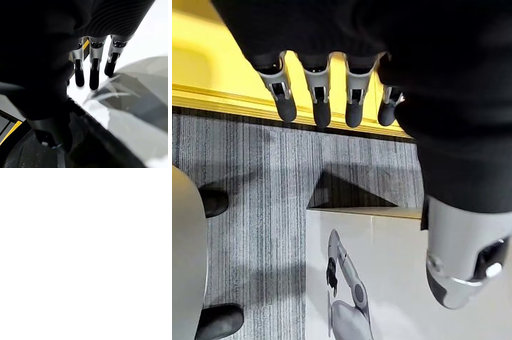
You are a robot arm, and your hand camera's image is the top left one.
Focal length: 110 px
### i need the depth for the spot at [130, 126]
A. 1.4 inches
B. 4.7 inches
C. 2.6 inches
C. 2.6 inches

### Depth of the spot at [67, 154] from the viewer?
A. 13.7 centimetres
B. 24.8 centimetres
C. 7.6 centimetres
C. 7.6 centimetres

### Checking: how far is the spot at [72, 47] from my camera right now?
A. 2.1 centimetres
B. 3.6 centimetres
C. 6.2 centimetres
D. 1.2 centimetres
C. 6.2 centimetres

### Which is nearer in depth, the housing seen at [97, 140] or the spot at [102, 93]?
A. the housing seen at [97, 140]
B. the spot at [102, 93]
A. the housing seen at [97, 140]

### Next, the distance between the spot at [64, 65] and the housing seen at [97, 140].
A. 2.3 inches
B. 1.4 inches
A. 2.3 inches

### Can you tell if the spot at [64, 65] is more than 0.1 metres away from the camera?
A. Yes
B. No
B. No

